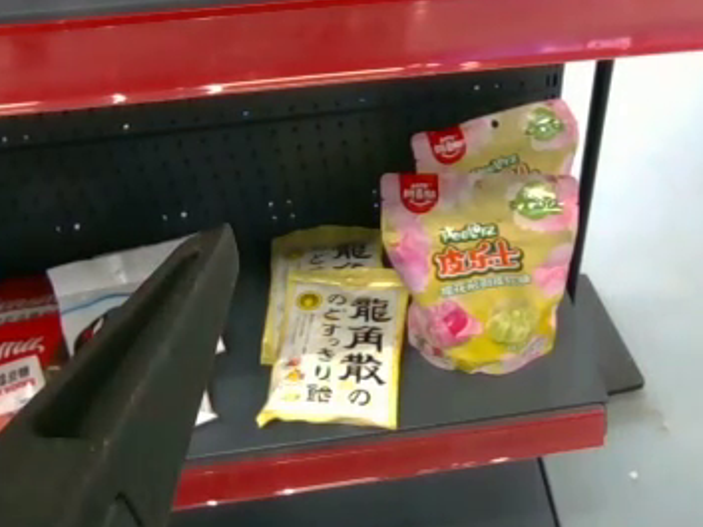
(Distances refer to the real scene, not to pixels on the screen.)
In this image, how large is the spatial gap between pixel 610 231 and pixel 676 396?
447mm

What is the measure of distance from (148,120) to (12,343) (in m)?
0.26

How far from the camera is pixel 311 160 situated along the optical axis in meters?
0.76

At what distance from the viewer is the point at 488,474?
100.0 cm

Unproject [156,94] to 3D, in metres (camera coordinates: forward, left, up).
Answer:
(0.332, 0.092, 0.082)

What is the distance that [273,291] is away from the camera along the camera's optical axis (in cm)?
74.2

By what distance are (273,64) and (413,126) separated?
16.59 inches

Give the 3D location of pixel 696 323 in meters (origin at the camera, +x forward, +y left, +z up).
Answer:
(1.308, -0.734, -0.128)

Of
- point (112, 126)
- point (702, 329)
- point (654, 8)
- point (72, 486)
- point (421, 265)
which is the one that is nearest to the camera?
point (72, 486)

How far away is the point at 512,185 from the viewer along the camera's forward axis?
568 millimetres

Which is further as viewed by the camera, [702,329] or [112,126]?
[702,329]

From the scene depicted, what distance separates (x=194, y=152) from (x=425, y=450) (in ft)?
1.32

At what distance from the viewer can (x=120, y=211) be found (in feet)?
2.61

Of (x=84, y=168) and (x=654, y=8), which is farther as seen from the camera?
(x=84, y=168)

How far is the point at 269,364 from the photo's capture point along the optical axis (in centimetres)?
69.1

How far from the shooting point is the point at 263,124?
720mm

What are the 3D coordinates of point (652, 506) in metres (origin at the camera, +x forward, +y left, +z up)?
(1.073, -0.523, -0.423)

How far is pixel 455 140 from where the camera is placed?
0.61 m

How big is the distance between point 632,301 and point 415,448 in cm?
92.8

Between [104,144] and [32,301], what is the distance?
7.79 inches

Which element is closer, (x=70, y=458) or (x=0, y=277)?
(x=70, y=458)

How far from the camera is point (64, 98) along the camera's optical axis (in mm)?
331

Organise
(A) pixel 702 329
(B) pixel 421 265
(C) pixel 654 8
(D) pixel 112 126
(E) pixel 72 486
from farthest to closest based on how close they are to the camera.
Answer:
(A) pixel 702 329
(D) pixel 112 126
(B) pixel 421 265
(C) pixel 654 8
(E) pixel 72 486
